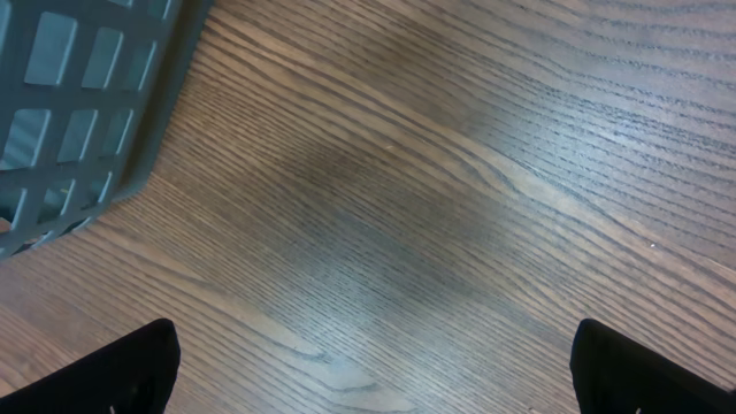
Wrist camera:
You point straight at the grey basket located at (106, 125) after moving 13 cm to the left and 3 cm up.
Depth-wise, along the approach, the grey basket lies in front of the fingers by 11 cm.
